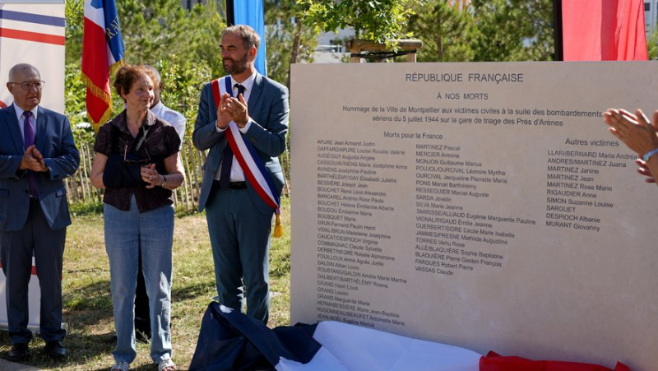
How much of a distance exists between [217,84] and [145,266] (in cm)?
125

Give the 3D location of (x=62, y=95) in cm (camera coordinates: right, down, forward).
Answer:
(-197, -66, 543)

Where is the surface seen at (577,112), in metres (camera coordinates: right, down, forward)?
(1.18, -0.35, 3.47)

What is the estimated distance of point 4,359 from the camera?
4.99 meters

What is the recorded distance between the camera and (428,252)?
390 centimetres

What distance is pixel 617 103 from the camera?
11.1 ft

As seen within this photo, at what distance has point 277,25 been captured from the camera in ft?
58.5

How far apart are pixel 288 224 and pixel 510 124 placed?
609 cm

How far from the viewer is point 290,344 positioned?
4031 mm

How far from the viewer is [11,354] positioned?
16.4 feet

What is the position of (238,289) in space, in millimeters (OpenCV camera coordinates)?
(-593, 682, 4824)

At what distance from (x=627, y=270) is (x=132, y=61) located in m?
14.9

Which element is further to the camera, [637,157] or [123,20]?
[123,20]

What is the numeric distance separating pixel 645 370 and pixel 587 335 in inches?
11.7

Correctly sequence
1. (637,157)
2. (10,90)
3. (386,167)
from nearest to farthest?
(637,157), (386,167), (10,90)

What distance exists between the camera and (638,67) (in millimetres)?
3334

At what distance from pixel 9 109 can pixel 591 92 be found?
12.4ft

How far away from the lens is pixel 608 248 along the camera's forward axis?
136 inches

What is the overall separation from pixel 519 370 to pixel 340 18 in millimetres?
4925

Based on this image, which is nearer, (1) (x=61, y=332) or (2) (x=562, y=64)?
(2) (x=562, y=64)

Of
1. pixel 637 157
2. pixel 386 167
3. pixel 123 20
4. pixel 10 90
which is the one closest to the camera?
pixel 637 157

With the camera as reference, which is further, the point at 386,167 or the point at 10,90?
the point at 10,90

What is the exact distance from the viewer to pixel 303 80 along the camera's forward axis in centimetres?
420
